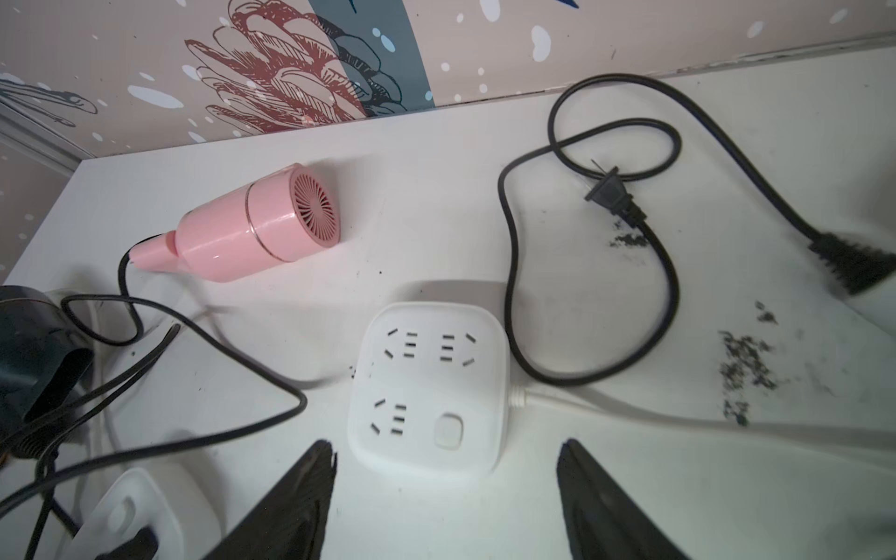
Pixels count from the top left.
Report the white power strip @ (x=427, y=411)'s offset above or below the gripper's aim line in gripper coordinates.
Down by 6.2 centimetres
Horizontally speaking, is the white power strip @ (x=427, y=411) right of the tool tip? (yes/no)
No
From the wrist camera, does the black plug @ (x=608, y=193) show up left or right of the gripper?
Right
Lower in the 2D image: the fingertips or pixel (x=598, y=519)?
Pixel (x=598, y=519)
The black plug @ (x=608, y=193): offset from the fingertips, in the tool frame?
Right by 11.2 centimetres / up by 3.8 centimetres / forward by 15.9 centimetres
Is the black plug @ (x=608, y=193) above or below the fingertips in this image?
Above
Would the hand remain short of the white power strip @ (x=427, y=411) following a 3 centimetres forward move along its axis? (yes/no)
Yes
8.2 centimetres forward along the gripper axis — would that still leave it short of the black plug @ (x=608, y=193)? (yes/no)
Yes
